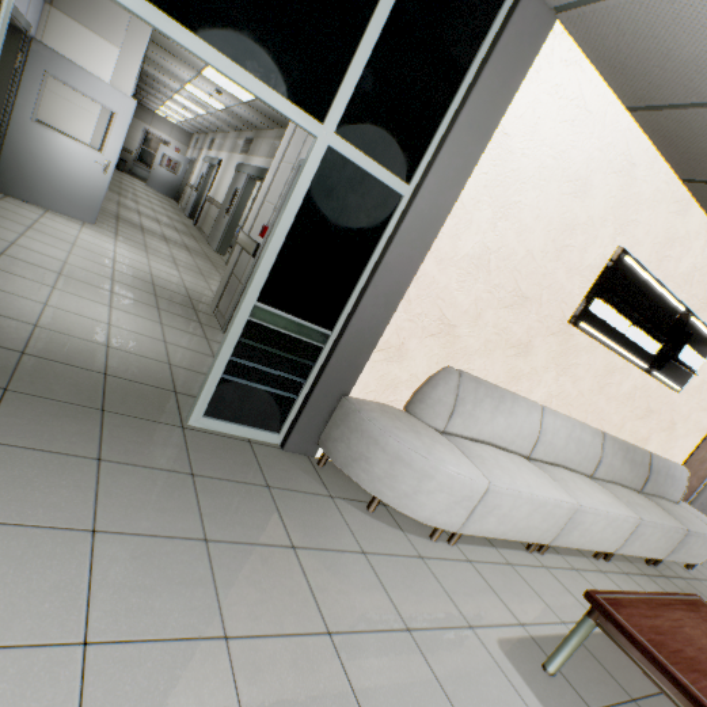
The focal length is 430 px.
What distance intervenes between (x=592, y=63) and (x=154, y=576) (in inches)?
154

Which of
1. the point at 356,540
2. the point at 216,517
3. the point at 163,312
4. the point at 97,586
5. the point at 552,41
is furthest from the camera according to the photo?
the point at 163,312

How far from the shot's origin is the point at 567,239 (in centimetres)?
366

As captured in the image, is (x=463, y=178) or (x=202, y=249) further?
(x=202, y=249)

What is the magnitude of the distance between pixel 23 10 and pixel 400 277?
5917mm

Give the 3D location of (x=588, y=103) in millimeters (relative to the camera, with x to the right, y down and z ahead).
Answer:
(1607, -1723, 3198)

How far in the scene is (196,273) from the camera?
25.1ft

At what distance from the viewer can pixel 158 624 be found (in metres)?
1.52

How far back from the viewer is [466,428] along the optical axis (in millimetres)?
3611

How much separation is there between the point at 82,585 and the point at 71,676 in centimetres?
33

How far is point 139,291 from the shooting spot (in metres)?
5.05

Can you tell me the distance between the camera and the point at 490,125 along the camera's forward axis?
290 centimetres

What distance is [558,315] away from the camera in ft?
13.1

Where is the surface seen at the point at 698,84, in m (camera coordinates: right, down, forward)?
(2.02, -1.58, 2.78)

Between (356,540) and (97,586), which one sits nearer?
(97,586)

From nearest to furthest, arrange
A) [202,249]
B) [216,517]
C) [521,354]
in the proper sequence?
[216,517], [521,354], [202,249]

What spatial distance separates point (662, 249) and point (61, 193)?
7.74 metres

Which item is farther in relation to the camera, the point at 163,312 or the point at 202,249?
the point at 202,249

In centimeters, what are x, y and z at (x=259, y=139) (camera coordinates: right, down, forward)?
(-247, -556, 1134)

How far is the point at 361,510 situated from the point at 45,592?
1.98m

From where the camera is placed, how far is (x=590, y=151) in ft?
11.1

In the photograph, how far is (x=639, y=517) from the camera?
14.5 ft

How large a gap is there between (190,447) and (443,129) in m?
2.56
